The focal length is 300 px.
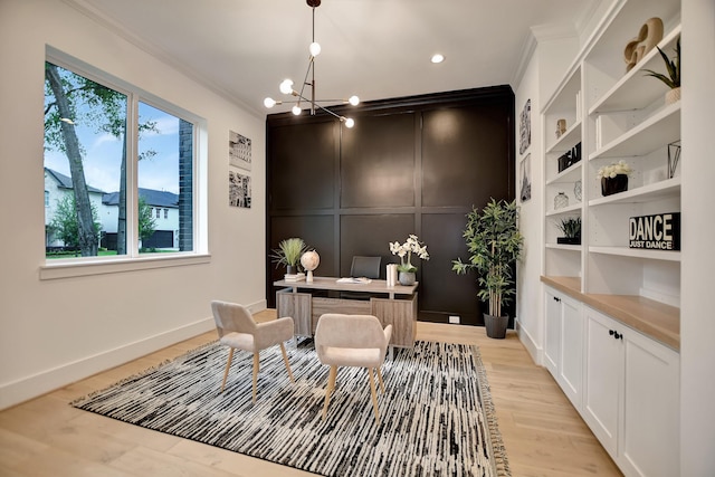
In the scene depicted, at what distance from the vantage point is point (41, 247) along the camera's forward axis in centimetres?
242

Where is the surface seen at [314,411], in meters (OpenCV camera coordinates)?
(-0.31, 1.25, 2.17)

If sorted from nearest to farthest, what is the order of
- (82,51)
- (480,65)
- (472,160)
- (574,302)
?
(574,302) → (82,51) → (480,65) → (472,160)

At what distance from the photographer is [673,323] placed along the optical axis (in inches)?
52.7

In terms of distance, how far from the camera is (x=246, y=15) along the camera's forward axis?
2.76m

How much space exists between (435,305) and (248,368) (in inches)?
105

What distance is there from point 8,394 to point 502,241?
15.3ft

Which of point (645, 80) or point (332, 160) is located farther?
point (332, 160)

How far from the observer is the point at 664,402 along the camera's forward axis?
123cm

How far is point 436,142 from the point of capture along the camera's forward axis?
4.41 metres

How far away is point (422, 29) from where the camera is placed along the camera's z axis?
294 centimetres

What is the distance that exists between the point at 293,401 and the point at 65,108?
10.6 ft

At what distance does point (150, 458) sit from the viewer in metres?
1.73

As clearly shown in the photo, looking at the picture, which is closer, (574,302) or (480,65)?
(574,302)

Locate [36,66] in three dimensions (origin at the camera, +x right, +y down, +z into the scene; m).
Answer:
(-2.53, -1.36, 2.37)

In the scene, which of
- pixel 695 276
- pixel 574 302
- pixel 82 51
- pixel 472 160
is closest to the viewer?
pixel 695 276

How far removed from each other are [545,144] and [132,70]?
13.7 feet

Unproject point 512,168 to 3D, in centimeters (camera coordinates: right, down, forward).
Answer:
(211, -96, 411)

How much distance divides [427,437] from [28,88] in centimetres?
386

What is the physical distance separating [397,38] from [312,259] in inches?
99.0

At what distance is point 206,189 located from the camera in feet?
13.3

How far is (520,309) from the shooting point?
3.83 m

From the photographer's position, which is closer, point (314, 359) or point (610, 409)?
point (610, 409)
